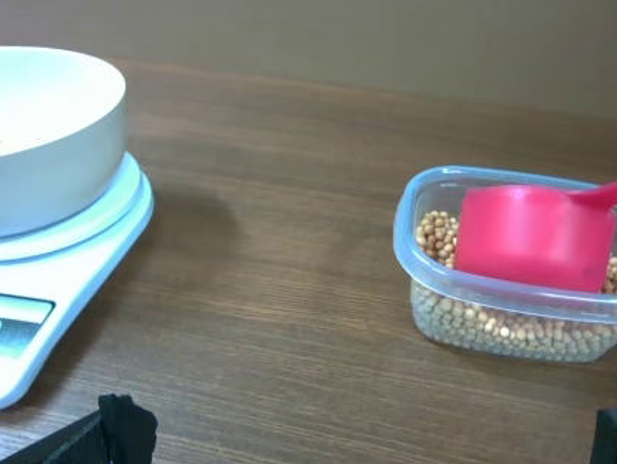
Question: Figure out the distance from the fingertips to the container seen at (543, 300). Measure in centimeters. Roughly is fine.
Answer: Around 17 cm, I'd say.

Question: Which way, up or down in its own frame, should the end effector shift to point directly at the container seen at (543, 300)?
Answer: It's down in the gripper's frame.

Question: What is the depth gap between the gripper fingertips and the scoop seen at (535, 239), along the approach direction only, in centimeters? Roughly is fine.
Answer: Estimated 15 cm.

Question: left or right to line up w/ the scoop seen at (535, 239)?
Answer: Right, I think.

